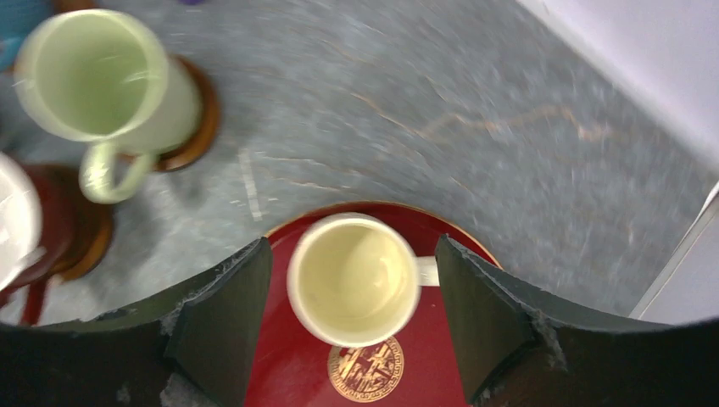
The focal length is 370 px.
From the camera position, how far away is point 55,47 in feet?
0.81

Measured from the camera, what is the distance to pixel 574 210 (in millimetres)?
364

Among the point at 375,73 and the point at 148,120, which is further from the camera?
the point at 375,73

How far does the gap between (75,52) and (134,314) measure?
27.5 cm

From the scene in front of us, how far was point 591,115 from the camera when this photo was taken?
0.37 m

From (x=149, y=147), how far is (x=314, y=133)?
13.9cm

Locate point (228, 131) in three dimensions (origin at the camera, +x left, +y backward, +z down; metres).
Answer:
(0.121, -0.342, -0.069)

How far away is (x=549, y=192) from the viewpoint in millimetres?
363

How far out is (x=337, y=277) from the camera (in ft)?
0.96

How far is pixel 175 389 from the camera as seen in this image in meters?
0.07

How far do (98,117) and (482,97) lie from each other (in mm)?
334

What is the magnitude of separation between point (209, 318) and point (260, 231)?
0.848 feet

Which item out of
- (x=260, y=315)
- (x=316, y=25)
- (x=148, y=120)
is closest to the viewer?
(x=260, y=315)

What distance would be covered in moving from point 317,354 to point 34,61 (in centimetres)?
30.7

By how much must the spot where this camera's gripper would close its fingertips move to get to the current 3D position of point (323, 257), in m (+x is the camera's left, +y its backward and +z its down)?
(0.024, -0.130, 0.023)

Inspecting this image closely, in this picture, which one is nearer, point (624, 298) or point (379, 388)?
point (379, 388)

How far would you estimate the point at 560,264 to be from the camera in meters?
0.36

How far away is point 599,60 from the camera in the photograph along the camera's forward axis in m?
0.37

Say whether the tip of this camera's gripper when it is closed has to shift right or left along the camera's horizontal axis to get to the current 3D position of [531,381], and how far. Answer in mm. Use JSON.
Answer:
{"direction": "right", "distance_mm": 35}

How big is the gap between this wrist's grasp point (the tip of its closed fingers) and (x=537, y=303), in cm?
8.0

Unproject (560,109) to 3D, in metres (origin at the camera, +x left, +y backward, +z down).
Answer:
(-0.205, -0.367, -0.096)

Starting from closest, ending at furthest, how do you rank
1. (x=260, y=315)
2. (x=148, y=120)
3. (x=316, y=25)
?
(x=260, y=315) < (x=148, y=120) < (x=316, y=25)

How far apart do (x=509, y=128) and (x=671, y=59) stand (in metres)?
0.15

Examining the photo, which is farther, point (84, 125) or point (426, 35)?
point (426, 35)

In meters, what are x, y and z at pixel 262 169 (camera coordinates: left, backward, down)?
(0.089, -0.343, -0.033)

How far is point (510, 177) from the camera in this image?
360mm

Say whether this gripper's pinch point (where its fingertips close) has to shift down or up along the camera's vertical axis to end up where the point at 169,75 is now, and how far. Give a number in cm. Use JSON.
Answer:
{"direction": "up", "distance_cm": 10.9}
